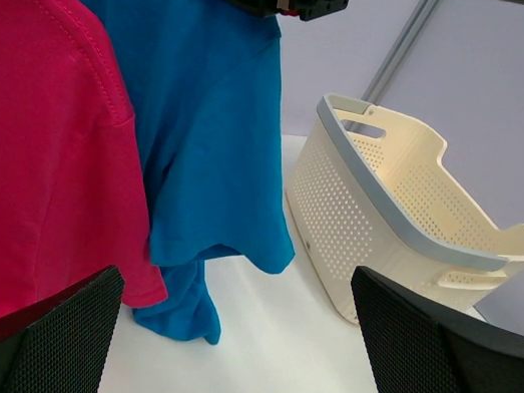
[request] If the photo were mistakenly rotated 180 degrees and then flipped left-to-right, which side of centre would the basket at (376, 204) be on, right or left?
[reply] Right.
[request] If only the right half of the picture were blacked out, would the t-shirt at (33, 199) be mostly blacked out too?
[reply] No.
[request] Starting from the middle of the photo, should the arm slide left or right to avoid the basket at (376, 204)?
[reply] Left.
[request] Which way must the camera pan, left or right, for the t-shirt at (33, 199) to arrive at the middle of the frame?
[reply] Left.
